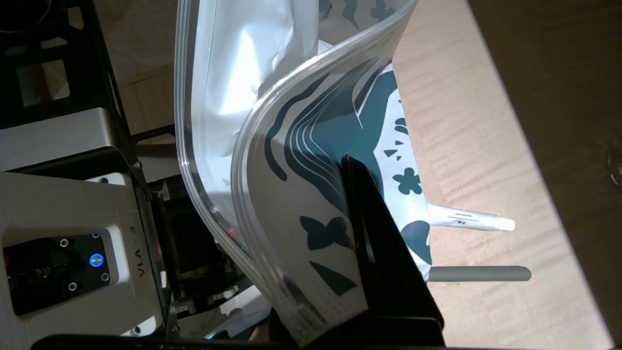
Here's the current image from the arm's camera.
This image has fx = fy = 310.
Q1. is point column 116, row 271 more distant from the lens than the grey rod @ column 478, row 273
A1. yes

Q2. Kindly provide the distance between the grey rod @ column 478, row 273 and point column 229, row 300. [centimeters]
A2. 63.8

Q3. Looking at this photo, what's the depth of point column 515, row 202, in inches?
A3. 9.7

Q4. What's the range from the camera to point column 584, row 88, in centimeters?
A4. 25.9

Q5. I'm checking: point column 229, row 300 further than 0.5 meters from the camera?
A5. yes

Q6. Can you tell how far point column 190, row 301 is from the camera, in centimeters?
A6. 77.5

